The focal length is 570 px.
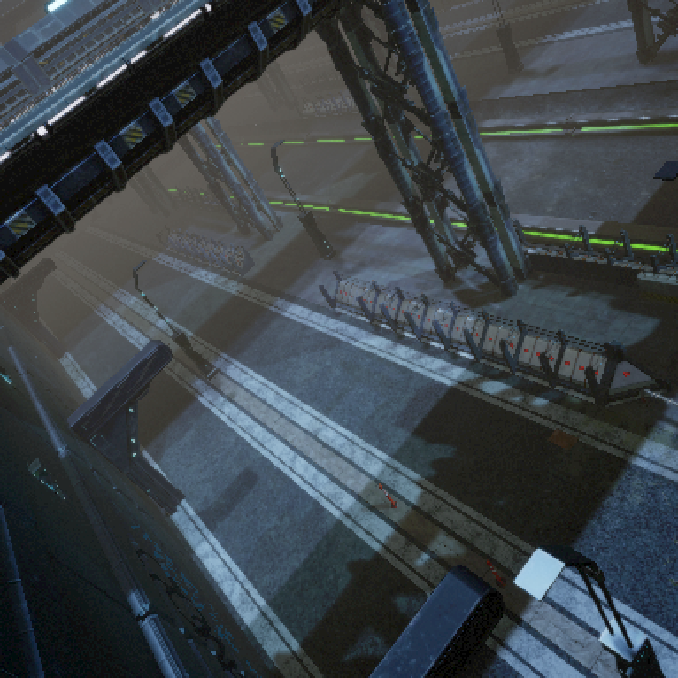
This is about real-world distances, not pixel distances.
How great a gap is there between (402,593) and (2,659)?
34.9ft

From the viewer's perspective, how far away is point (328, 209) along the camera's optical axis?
31.3 m

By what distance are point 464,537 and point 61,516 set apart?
29.6 ft

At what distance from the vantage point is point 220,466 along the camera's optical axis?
19400 mm

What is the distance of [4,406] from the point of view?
12254 millimetres

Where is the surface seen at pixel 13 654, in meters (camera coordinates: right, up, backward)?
(-2.70, -2.58, -4.58)

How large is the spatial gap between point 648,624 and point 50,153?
13668mm

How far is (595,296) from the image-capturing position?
17222mm

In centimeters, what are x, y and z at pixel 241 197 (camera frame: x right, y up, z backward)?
(-505, 728, -2810)

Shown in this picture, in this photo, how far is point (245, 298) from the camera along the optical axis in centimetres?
2683

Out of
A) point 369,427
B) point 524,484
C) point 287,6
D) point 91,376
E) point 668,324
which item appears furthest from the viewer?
point 91,376

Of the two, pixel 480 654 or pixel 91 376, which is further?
pixel 91 376

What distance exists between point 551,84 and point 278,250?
15.3m

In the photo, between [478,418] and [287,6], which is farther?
[478,418]

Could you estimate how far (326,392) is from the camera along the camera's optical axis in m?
19.6

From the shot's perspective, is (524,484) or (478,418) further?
(478,418)

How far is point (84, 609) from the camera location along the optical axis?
282 inches

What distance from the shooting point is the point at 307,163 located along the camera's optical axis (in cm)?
3834

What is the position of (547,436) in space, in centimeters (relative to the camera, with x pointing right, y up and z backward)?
(505, -234, -1482)

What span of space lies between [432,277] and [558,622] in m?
12.2

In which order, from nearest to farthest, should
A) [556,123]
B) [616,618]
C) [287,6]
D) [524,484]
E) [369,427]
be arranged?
[616,618] → [287,6] → [524,484] → [369,427] → [556,123]

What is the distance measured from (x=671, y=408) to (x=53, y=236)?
14.0 meters

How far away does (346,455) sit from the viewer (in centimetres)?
1729
